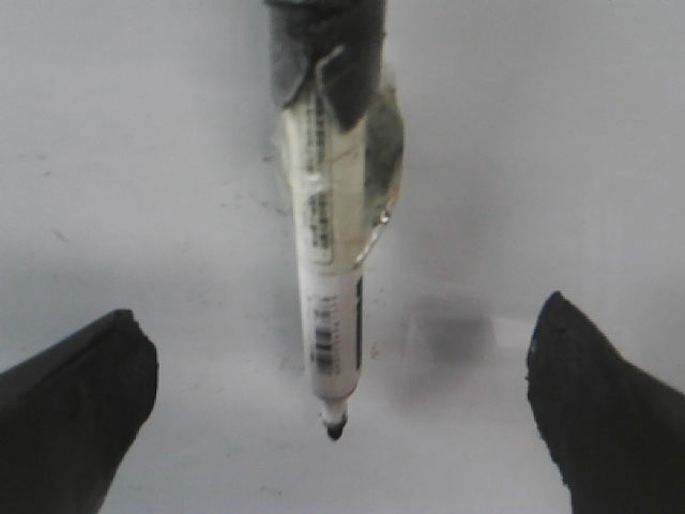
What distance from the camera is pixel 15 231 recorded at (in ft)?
0.455

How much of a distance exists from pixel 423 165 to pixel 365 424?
0.090 meters

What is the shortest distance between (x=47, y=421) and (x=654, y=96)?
0.438ft

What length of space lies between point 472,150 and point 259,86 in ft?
0.171

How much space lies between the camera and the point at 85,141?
0.416ft

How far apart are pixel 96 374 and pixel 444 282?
0.090 m

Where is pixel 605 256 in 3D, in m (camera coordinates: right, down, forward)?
(0.069, 0.006, 0.139)

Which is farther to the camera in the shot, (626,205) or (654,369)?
(654,369)

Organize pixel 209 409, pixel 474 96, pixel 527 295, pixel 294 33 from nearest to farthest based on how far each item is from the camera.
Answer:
pixel 294 33
pixel 474 96
pixel 527 295
pixel 209 409

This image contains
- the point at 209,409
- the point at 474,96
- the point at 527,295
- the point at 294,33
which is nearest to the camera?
the point at 294,33

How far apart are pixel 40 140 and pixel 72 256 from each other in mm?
32

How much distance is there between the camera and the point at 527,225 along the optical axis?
135mm

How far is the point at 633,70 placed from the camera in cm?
11.7

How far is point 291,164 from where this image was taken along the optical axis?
0.348 ft

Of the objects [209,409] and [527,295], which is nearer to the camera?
[527,295]

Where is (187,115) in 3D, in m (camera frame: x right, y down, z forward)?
(-0.036, -0.028, 0.123)

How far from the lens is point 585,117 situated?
122 mm

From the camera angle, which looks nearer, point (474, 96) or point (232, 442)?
point (474, 96)

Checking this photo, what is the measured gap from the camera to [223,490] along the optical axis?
0.612 ft

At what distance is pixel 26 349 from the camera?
157 mm

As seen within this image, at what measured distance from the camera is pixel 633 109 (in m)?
0.121

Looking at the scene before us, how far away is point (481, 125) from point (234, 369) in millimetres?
100

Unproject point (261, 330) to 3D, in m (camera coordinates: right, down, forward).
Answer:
(-0.024, 0.028, 0.153)
